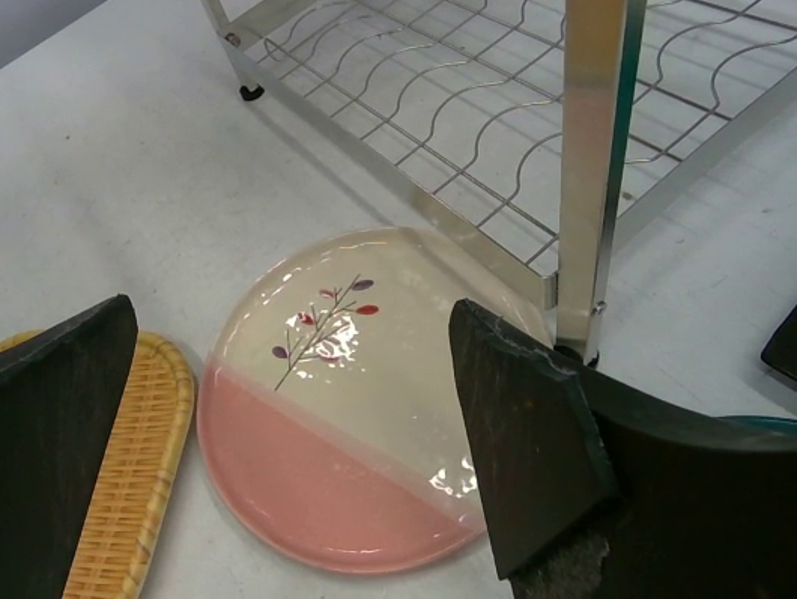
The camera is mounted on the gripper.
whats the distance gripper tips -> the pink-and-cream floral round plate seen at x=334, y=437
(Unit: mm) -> 206 millimetres
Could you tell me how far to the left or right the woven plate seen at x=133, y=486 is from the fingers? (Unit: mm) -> 101 millimetres to the left
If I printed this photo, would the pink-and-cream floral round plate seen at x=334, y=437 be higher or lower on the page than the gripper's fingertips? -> lower
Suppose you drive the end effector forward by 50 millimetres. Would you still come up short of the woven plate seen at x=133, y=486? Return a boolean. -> false
